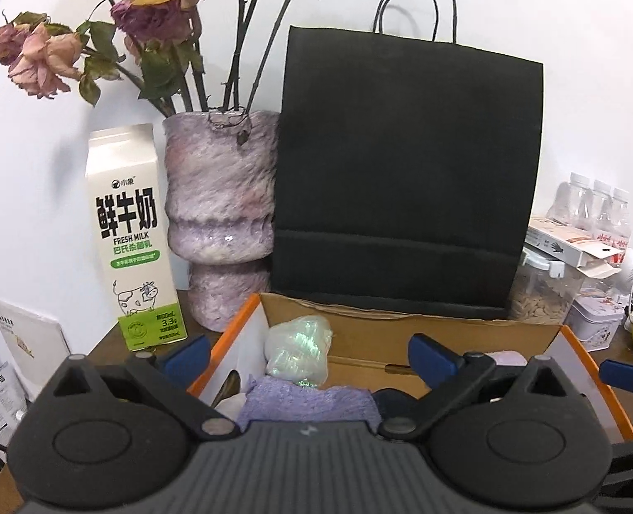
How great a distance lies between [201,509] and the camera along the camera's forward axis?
0.112ft

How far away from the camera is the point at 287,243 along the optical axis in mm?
297

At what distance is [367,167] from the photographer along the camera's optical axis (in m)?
0.267

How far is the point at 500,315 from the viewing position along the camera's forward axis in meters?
0.291

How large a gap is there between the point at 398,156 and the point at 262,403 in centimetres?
23.1

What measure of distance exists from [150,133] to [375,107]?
21.5 centimetres

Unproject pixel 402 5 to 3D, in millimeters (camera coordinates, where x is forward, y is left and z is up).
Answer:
(282, -109, 316)

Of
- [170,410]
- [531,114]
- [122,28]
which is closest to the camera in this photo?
[170,410]

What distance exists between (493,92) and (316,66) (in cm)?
16.3

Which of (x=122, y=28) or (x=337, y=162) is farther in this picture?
(x=337, y=162)

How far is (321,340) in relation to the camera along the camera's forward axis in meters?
0.257

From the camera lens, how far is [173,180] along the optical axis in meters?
0.267

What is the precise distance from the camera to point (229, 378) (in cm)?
21.6

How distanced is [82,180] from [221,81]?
28.8 centimetres

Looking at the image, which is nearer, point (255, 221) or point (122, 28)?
point (122, 28)

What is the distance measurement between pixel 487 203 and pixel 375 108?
0.136m

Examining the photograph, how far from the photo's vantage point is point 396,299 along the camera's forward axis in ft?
1.003

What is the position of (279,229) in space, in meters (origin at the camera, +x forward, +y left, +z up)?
(0.293, 0.035, 0.026)

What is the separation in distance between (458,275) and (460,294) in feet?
0.074

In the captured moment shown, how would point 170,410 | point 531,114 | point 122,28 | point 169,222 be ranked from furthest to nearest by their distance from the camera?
point 169,222
point 531,114
point 122,28
point 170,410

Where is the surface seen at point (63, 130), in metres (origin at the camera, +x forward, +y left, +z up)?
(0.361, 0.429, 0.218)

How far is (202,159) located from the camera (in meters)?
0.251

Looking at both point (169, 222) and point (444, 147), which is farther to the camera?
point (169, 222)
